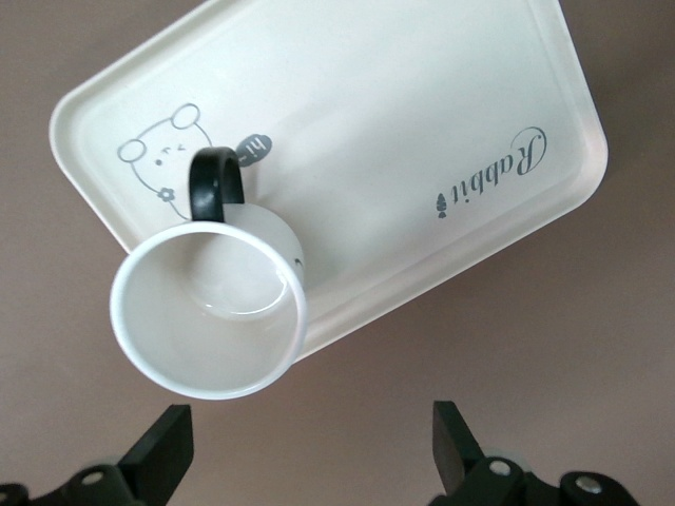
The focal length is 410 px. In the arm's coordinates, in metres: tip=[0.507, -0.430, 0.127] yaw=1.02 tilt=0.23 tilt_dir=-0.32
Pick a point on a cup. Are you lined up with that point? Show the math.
Cup: pixel (209, 306)
Spot straight below the gripper: (315, 286)
Error right in the image ≈ -0.075 m
Error up in the image ≈ -0.011 m
Image right, in the arm's axes = (cos(yaw), sin(yaw)) = (cos(1.02), sin(1.02)) = (0.523, 0.852)
Image up, in the arm's axes = (-sin(yaw), cos(yaw)) = (-0.852, 0.523)
Move = error right * image right + error up * image up = -0.075 * (0.523, 0.852) + (-0.011) * (-0.852, 0.523) = (-0.030, -0.070) m
Goal = tip + move = (0.507, -0.430) + (-0.030, -0.070) = (0.477, -0.500) m
Distance to move = sqrt((-0.030)^2 + (-0.070)^2) = 0.076 m
Lined up (within 0.02 m)? 0.076 >= 0.02, so no
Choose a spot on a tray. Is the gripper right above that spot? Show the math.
Tray: pixel (416, 134)
Spot straight below the gripper: (315, 286)
Error right in the image ≈ 0.069 m
Error up in the image ≈ 0.103 m
Image right, in the arm's axes = (cos(yaw), sin(yaw)) = (cos(1.02), sin(1.02)) = (0.523, 0.852)
Image up, in the arm's axes = (-sin(yaw), cos(yaw)) = (-0.852, 0.523)
Move = error right * image right + error up * image up = 0.069 * (0.523, 0.852) + 0.103 * (-0.852, 0.523) = (-0.052, 0.113) m
Goal = tip + move = (0.507, -0.430) + (-0.052, 0.113) = (0.455, -0.317) m
Distance to move = sqrt((-0.052)^2 + 0.113^2) = 0.124 m
Lined up (within 0.02 m)? 0.124 >= 0.02, so no
